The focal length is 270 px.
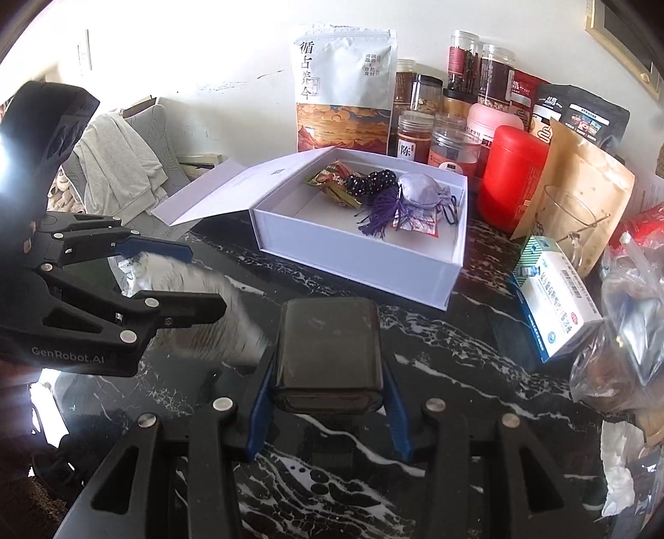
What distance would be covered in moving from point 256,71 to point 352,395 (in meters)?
0.831

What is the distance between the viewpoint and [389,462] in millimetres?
152

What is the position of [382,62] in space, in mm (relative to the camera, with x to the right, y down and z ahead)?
(79, -322, 309)

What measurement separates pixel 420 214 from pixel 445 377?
0.201 metres

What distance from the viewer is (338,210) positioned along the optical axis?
14.59 inches

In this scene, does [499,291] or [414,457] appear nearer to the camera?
[414,457]

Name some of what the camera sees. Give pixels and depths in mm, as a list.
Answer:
- dark smooth case (326, 352): 96 mm

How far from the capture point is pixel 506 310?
24.6 centimetres

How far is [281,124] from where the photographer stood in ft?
2.231

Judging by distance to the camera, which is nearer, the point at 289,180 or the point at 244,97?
the point at 289,180

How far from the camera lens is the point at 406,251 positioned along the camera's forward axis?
22.5 centimetres

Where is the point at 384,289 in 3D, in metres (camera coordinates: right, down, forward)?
(0.054, 0.020, 0.269)

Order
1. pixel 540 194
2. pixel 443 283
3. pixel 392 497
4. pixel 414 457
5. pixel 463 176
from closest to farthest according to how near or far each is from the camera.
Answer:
pixel 414 457 < pixel 392 497 < pixel 443 283 < pixel 540 194 < pixel 463 176

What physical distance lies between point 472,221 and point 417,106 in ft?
0.841

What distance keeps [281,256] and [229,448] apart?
0.259 meters

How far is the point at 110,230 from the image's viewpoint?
129 mm

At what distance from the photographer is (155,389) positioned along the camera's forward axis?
0.186 meters

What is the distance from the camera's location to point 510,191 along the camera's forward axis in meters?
0.303
